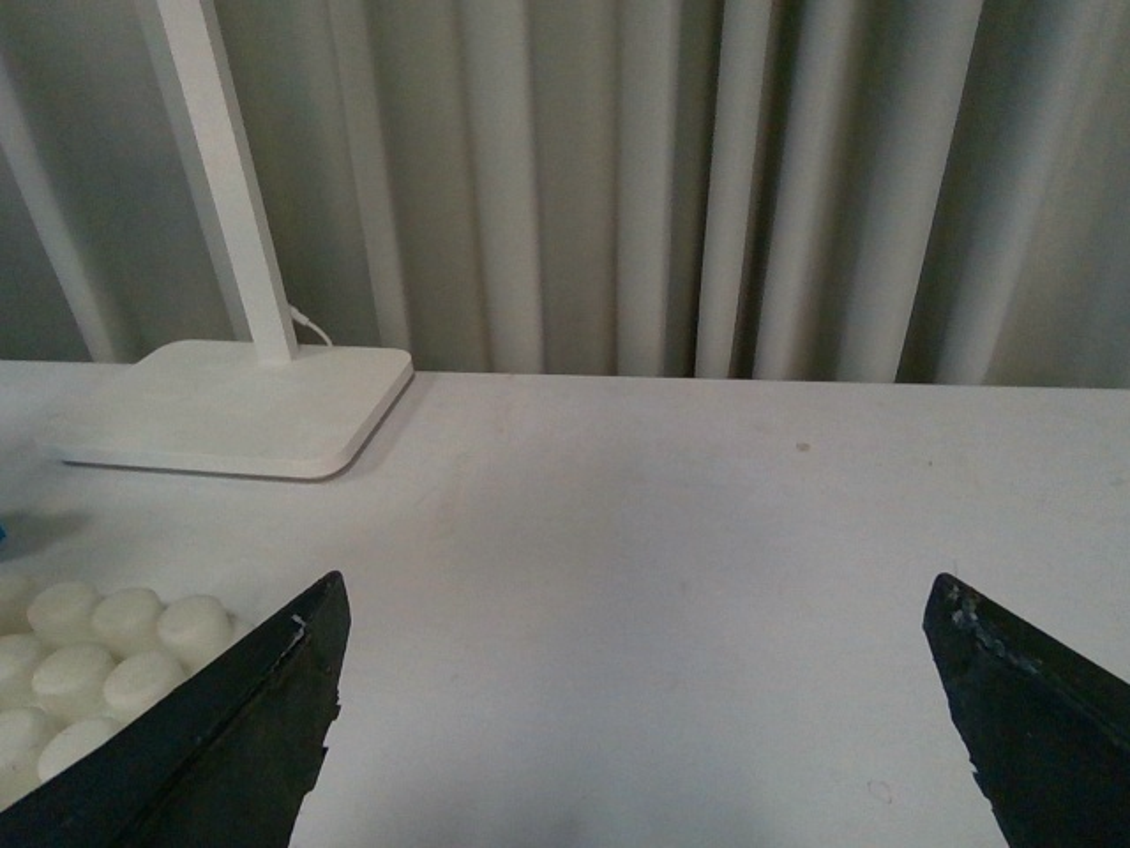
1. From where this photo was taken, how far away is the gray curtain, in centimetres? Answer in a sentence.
Its depth is about 47.4 centimeters.
